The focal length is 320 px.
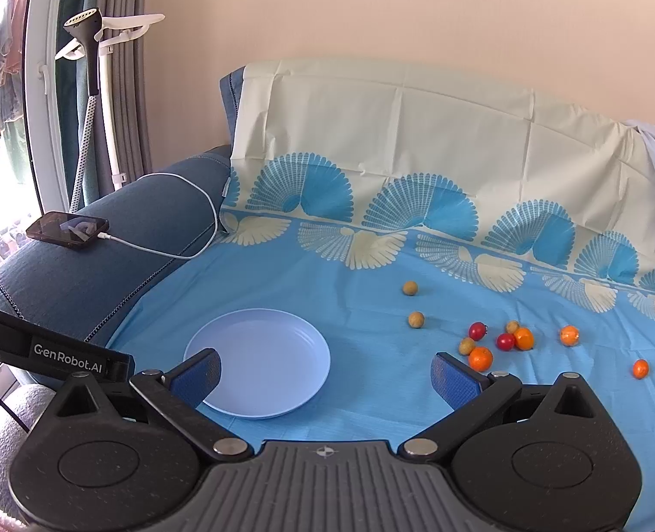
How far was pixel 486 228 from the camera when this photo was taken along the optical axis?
66.1cm

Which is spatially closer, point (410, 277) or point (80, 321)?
point (80, 321)

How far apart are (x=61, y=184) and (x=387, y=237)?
1145 millimetres

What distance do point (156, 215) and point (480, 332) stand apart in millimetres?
606

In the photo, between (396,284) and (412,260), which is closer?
(396,284)

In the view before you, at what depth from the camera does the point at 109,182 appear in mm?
868

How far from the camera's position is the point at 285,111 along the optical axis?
71.2 cm

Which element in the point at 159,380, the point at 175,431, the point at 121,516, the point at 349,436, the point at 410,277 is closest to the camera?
the point at 121,516

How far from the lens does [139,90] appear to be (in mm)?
888

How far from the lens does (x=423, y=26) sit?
631 mm

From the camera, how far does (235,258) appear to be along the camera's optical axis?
25.98 inches

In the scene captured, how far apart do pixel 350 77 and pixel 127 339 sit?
70.4 centimetres

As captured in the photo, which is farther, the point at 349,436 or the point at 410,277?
the point at 410,277

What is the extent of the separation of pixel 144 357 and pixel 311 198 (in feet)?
1.72

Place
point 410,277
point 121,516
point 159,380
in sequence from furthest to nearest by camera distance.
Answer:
point 410,277 → point 159,380 → point 121,516

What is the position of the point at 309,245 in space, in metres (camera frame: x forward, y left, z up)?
(0.713, 0.040, 0.045)

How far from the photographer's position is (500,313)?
1.769 feet

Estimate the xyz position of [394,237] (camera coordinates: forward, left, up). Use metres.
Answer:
(0.724, -0.152, 0.066)

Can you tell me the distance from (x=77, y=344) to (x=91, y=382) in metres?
0.07

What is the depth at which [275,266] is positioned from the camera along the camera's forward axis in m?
0.64

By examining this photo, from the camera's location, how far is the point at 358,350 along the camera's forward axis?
465 millimetres

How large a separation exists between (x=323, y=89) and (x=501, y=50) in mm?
476

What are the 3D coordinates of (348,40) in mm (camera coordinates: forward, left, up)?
(704, -55, 598)
